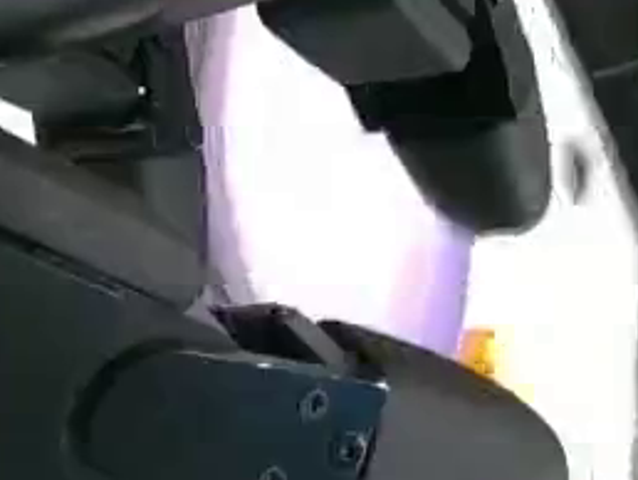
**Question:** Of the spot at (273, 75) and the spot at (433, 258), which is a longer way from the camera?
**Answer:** the spot at (433, 258)

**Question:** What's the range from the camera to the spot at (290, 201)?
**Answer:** 331 millimetres

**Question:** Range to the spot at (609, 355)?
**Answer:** 741 millimetres

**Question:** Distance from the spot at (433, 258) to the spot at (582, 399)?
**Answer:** 280 millimetres

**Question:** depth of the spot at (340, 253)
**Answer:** 362 millimetres

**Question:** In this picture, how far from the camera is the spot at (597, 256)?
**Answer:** 743 millimetres

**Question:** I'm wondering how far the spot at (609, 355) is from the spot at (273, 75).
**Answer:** 499 millimetres

